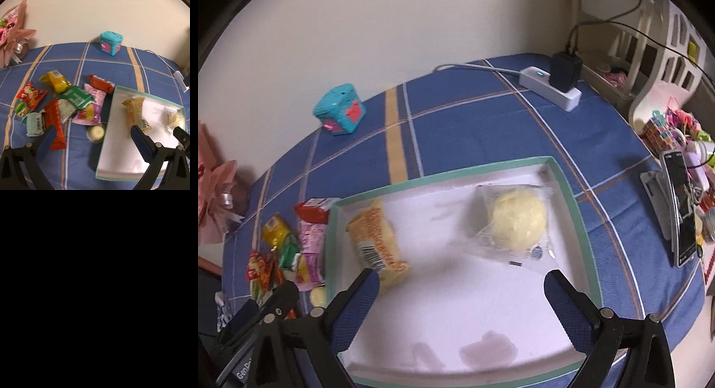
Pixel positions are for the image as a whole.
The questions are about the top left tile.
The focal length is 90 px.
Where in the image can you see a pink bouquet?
(4, 41)

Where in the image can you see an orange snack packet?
(136, 114)

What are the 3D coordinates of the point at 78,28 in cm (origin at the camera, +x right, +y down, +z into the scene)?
(-7.6, -32.2, 34.3)

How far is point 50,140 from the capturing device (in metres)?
0.080

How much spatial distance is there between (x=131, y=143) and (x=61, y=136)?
0.168m

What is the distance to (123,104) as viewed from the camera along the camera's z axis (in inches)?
9.29

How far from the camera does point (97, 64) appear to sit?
1.024 feet

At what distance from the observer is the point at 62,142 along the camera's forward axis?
16.0 centimetres

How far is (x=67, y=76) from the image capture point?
0.926 ft

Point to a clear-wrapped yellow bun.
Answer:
[176, 119]

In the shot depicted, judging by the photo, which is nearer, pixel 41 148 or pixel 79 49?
pixel 41 148

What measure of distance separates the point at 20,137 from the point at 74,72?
10.89 inches

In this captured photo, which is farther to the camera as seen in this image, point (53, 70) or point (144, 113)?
point (53, 70)

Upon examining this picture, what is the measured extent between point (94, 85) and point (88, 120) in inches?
3.66

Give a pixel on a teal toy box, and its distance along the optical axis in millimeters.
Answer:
(111, 42), 294 millimeters

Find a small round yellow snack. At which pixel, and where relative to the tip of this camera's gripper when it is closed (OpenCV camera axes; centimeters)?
(96, 133), offset (0.6, 3.5, 4.2)

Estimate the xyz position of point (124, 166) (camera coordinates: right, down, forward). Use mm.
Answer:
(72, 170, 156)

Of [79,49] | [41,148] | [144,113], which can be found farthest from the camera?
[79,49]

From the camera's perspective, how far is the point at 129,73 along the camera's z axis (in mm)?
298

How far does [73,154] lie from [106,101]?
0.162 metres

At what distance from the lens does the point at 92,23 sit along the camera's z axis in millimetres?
322

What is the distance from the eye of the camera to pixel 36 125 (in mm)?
177
